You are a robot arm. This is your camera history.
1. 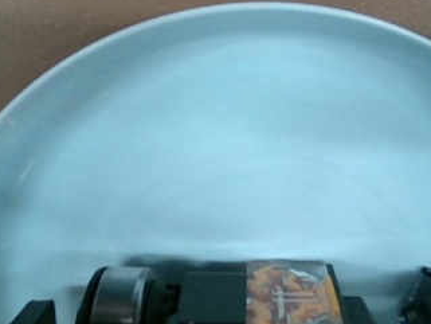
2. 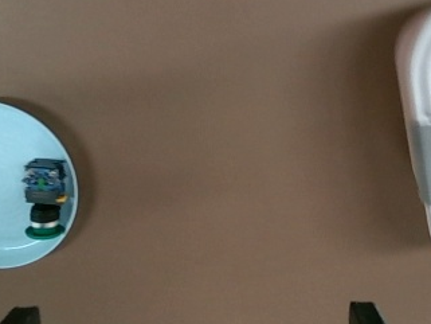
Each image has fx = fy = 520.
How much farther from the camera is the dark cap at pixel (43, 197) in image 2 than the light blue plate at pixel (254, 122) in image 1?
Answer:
0.379 metres.
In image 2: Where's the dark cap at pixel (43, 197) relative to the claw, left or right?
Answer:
Left.
